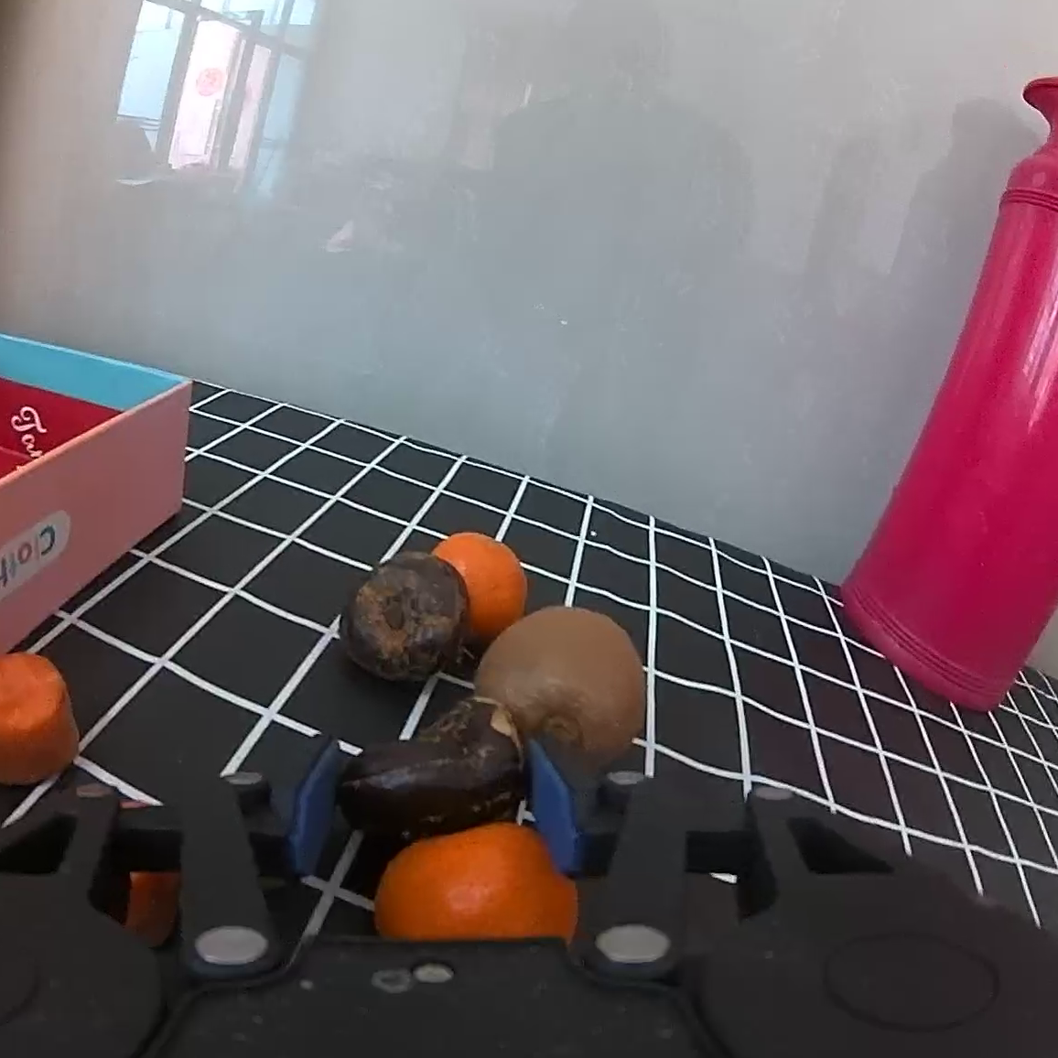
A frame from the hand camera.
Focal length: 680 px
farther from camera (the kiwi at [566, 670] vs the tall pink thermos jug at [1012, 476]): The tall pink thermos jug.
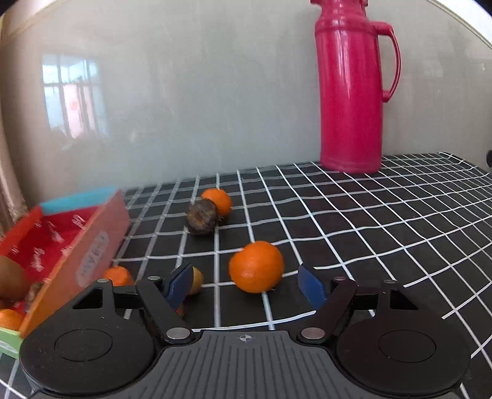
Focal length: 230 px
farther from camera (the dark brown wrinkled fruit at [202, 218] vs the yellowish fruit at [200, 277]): The dark brown wrinkled fruit.
